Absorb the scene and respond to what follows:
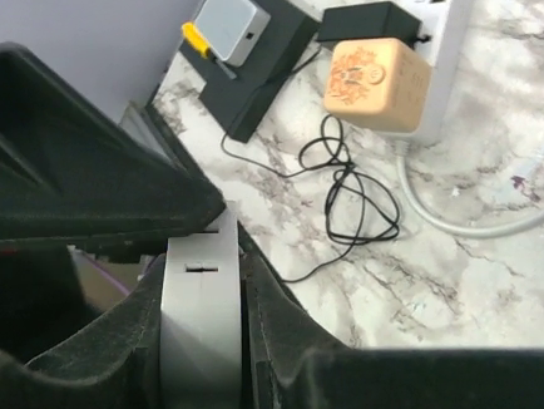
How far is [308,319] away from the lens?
0.304 ft

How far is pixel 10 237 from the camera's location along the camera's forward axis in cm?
10.0

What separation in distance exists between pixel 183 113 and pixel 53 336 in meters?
0.541

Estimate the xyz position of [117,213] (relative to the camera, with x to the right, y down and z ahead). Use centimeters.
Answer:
(-3.2, 0.2, 10.1)

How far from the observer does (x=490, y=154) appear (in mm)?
382

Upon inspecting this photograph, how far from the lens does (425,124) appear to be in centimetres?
39.9

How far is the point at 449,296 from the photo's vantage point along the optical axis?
38.7cm

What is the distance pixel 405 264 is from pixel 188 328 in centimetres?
34.8

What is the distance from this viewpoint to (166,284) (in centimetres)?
10.0

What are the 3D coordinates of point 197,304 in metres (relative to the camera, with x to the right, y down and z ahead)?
(-0.015, 0.020, 0.096)

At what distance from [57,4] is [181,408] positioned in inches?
27.77

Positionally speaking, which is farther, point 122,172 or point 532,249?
point 532,249

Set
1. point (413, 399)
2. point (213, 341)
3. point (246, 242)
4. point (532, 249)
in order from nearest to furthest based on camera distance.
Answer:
point (413, 399) < point (213, 341) < point (532, 249) < point (246, 242)

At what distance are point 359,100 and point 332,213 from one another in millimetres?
143

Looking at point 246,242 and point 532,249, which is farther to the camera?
point 246,242

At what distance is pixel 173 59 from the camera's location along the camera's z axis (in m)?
0.784

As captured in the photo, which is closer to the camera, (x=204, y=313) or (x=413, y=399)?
(x=413, y=399)

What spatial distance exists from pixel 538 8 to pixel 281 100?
26.0 centimetres

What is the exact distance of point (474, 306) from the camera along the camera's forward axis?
0.373 meters

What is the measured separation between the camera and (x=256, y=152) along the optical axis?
0.569m

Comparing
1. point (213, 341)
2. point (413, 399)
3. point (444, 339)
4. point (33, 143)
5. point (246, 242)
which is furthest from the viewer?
point (246, 242)

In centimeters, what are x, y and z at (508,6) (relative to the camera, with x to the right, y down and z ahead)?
(18.2, -15.3, 38.9)

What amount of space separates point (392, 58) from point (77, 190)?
293mm
